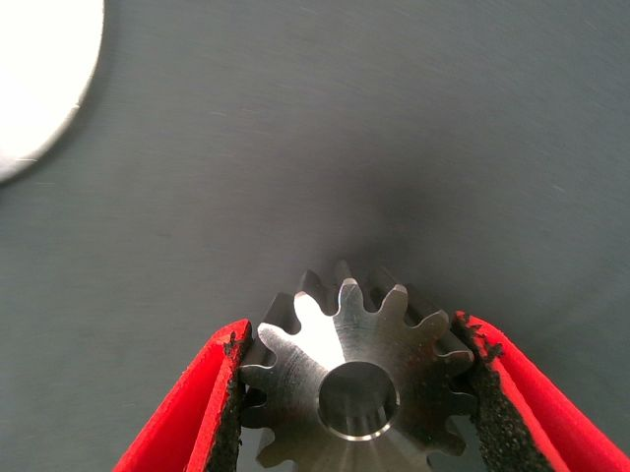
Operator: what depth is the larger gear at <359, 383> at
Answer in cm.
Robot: Its depth is about 8.0 centimeters.
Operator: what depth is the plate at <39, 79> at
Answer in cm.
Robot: Its depth is about 12.9 centimeters.
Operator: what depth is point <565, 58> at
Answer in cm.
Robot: Its depth is about 14.7 centimeters.
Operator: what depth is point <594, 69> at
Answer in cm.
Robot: Its depth is about 14.9 centimeters.
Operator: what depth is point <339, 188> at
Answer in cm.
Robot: Its depth is about 15.4 centimeters.
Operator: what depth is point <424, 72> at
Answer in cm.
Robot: Its depth is about 14.4 centimeters.
